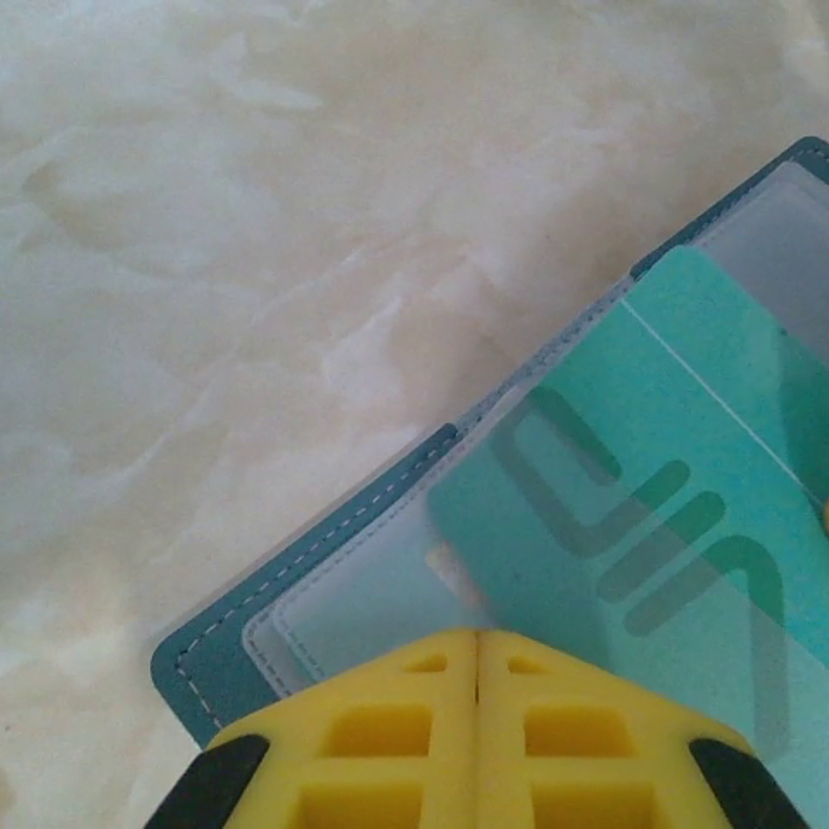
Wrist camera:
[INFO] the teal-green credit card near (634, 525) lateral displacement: right by 0.8 in
